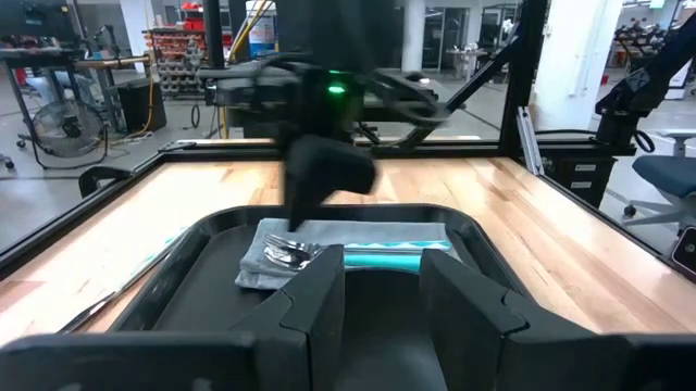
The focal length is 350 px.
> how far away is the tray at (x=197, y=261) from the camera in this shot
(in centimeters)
That's 40 cm.
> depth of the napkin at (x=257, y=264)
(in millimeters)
It's roughly 366 mm from the lens.
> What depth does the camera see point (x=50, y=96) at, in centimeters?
341 cm or so.
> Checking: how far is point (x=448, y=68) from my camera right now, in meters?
About 4.41 m from the camera.
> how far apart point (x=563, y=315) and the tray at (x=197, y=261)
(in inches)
Somewhere around 15 in.
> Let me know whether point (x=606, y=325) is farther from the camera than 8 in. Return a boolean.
True
